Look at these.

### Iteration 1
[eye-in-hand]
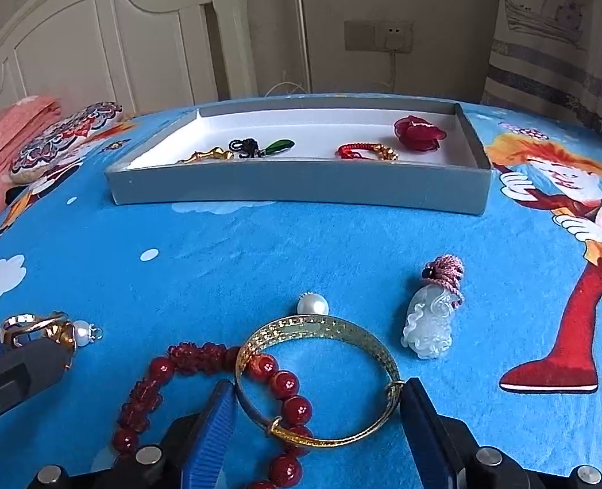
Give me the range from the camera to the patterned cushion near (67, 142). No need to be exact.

73 cm


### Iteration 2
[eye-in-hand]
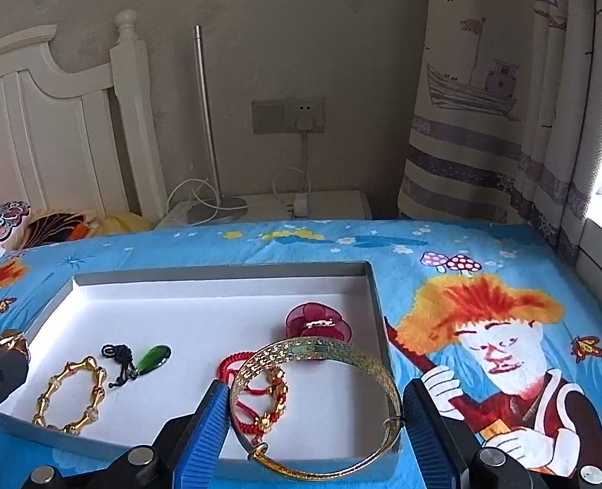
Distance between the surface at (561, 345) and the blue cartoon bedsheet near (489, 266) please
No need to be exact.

12 cm

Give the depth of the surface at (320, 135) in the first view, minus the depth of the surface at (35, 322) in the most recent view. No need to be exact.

9 cm

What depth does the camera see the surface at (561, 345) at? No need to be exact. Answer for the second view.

23 cm

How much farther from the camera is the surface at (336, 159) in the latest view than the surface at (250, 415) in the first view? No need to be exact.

79 cm

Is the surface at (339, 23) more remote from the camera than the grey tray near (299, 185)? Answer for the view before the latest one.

yes

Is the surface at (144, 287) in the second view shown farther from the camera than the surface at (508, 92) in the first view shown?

no

